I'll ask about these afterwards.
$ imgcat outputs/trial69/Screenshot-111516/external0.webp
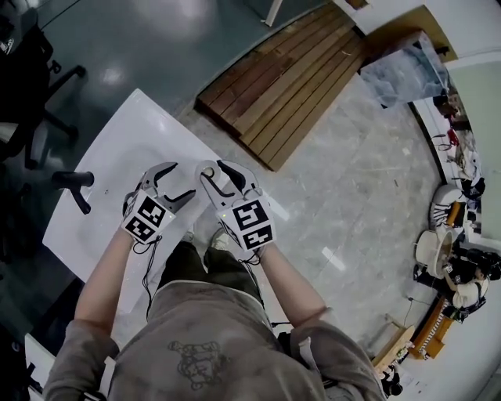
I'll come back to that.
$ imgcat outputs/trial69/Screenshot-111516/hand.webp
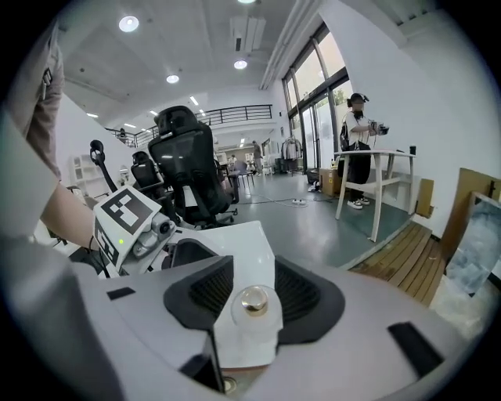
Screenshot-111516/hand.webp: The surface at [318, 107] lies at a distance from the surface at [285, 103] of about 6.3ft.
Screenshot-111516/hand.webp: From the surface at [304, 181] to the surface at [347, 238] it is 8.2ft.
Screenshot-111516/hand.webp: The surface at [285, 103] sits 13.1ft from the camera.
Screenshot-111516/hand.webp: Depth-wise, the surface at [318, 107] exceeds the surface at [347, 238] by 5.9ft.
